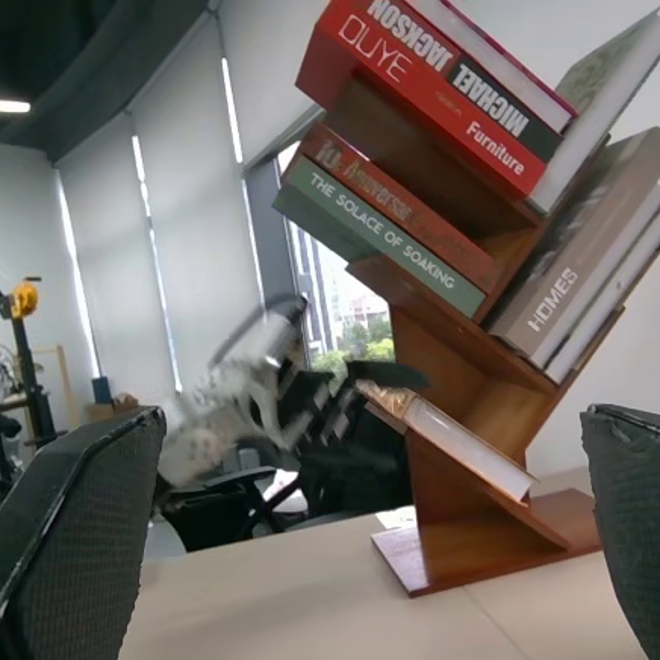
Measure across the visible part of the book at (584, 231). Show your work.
Physical size: about 22.8 cm
Endpoints: (507, 342), (656, 129)
Size in the image = sqrt((656 - 507)^2 + (342 - 129)^2) = 260 px
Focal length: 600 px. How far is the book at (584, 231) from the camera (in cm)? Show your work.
Depth = focal length * physical size / size in the image = 600 * 22.8 / 260 = 52.6 cm
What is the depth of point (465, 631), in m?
0.479
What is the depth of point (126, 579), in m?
0.082
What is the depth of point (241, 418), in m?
0.467
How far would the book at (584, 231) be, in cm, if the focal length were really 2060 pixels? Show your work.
Depth = focal length * physical size / size in the image = 2060 * 22.8 / 260 = 180.6 cm
